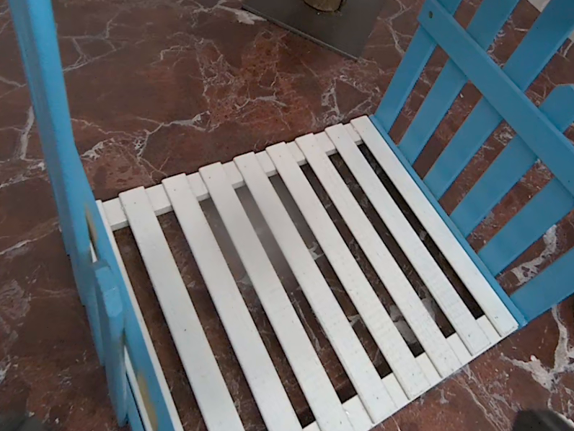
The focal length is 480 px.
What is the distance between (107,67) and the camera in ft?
1.453

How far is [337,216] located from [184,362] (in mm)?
166

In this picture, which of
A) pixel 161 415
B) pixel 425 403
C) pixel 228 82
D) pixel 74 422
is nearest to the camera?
pixel 161 415

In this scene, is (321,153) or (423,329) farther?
(321,153)

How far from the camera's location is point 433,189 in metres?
0.426

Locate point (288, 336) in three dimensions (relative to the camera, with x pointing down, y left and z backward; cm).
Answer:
(7.4, 0.0, -33.6)

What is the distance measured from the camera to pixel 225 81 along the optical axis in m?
0.470

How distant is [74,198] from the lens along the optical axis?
0.586ft

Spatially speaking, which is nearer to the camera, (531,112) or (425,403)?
(531,112)

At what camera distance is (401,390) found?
34.1cm

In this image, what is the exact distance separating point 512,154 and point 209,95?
0.874 ft

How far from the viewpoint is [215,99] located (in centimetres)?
45.5

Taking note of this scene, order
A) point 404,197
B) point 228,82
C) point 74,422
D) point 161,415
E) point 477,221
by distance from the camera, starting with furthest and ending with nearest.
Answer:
point 228,82, point 404,197, point 477,221, point 74,422, point 161,415

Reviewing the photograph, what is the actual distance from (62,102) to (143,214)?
8.83 inches

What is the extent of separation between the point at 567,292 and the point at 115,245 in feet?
1.034

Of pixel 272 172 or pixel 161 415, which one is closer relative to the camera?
pixel 161 415

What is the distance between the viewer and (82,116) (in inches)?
16.15

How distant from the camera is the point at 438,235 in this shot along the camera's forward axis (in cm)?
41.0

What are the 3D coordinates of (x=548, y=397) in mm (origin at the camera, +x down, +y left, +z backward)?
(124, -194, -382)

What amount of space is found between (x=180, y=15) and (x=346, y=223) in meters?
0.285

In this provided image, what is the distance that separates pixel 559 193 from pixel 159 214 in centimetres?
27.9

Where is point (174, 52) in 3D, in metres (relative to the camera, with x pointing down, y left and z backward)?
(-0.155, 0.114, -0.474)

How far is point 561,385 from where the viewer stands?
15.32 inches
